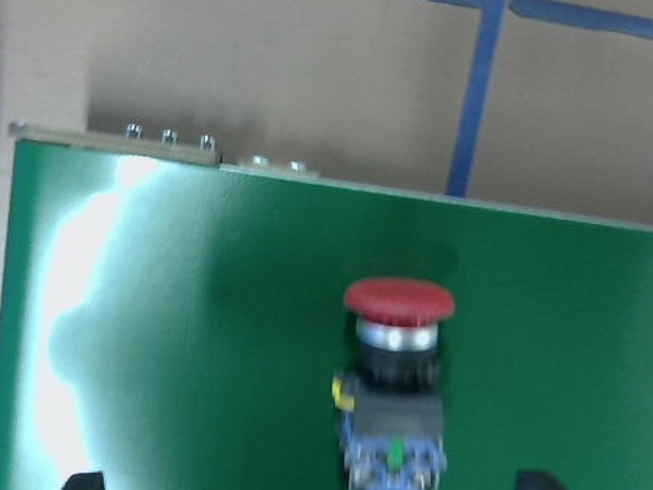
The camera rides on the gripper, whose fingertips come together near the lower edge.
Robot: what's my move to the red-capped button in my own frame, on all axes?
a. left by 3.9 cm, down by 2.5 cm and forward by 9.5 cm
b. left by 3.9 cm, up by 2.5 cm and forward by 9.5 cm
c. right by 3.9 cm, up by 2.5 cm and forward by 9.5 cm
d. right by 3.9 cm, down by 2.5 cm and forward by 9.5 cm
c. right by 3.9 cm, up by 2.5 cm and forward by 9.5 cm

